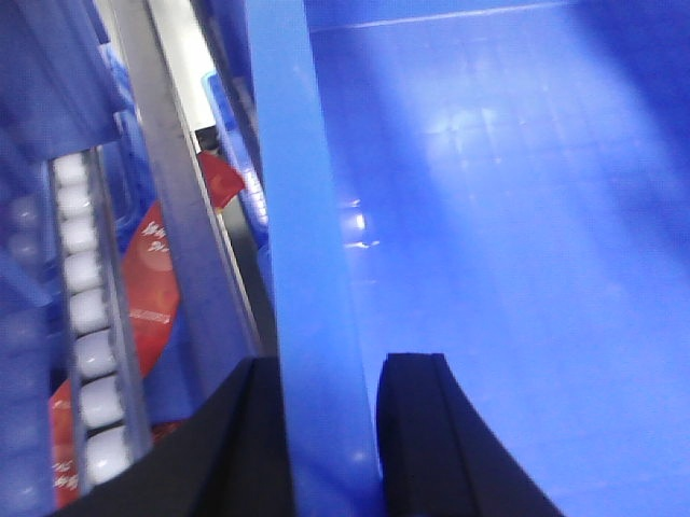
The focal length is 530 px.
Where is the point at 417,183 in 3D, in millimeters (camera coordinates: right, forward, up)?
(47, 297, 29)

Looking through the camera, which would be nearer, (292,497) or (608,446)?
(292,497)

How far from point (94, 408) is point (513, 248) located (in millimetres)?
293

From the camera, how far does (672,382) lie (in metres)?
0.263

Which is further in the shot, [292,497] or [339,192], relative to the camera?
[339,192]

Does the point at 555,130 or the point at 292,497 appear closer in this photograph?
the point at 292,497

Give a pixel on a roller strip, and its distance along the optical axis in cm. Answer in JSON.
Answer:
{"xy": [85, 357], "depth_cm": 38.7}

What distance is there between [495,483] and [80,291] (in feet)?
1.356

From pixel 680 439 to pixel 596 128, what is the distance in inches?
6.78

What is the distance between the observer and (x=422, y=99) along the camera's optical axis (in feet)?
1.040

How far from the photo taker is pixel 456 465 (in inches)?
2.96

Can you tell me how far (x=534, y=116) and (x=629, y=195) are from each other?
6.9 cm

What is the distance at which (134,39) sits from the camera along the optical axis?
489mm

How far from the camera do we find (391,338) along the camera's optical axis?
265 mm

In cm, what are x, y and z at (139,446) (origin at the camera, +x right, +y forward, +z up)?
(-12.6, 35.1, -13.9)

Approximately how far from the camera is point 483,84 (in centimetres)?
32.3

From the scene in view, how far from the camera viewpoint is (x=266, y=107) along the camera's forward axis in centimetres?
14.2

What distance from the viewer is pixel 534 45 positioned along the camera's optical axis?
338 millimetres
